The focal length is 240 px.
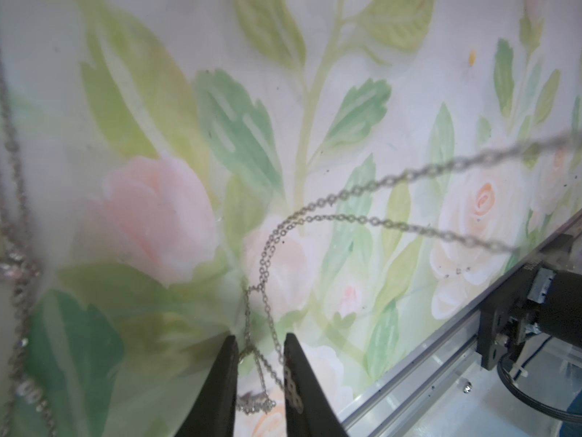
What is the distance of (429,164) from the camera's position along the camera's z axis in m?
0.151

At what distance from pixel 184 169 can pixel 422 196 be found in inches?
5.32

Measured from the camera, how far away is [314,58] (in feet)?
0.308

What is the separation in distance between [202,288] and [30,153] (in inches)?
2.33

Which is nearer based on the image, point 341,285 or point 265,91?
point 265,91

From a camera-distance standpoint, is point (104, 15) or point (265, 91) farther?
point (265, 91)

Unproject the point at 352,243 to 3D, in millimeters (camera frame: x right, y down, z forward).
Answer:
(29, 11, 126)

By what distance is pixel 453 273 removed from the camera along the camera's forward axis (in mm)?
196

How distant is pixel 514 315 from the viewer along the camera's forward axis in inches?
9.99

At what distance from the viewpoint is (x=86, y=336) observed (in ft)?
0.218

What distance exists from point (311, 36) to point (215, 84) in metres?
0.042

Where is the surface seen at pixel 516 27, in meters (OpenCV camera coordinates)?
(0.148, -0.119, 0.178)

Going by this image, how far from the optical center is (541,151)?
0.247m

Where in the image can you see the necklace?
[336,217]

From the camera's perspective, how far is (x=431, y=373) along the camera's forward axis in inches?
8.34

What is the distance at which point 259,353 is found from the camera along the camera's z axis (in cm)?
10.5

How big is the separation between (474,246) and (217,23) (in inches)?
8.88

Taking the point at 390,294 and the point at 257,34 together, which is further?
the point at 390,294
